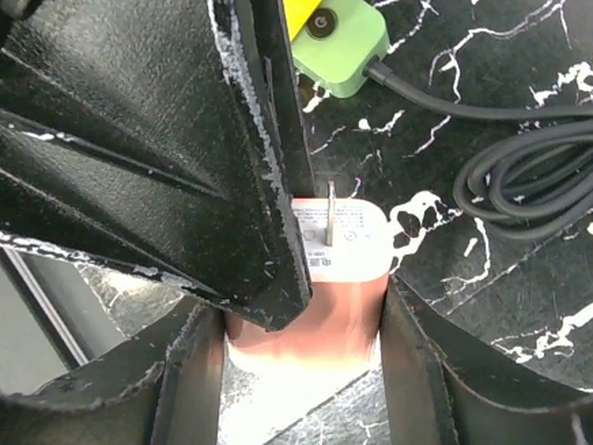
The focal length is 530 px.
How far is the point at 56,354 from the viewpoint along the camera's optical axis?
342mm

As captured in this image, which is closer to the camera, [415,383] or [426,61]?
[415,383]

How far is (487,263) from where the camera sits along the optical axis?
28.9 centimetres

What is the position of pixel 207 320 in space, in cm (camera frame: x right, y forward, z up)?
(-1.8, 11.2, -2.0)

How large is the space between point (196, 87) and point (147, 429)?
0.167ft

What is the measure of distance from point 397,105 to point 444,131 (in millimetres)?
30

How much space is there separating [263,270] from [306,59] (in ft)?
0.659

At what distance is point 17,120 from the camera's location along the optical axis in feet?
0.262

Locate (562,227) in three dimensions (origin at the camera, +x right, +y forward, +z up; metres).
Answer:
(0.132, 0.260, -0.003)

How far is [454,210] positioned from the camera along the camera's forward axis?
29.3 centimetres

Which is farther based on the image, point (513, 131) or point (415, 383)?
point (513, 131)

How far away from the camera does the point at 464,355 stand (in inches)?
3.47

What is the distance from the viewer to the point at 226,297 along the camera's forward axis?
0.366 ft

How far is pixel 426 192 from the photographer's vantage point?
0.296 meters

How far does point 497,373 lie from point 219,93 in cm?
6.1

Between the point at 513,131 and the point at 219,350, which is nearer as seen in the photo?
the point at 219,350

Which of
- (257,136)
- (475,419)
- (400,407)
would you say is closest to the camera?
(475,419)

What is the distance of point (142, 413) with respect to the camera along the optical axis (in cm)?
7.0

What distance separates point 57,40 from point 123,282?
0.892 ft

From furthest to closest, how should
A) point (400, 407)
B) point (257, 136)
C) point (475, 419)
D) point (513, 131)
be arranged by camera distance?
point (513, 131) > point (400, 407) > point (257, 136) > point (475, 419)

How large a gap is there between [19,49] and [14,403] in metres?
0.061

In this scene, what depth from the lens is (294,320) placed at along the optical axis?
0.127 metres

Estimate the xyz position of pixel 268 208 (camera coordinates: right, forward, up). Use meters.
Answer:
(-0.005, 0.098, 0.002)
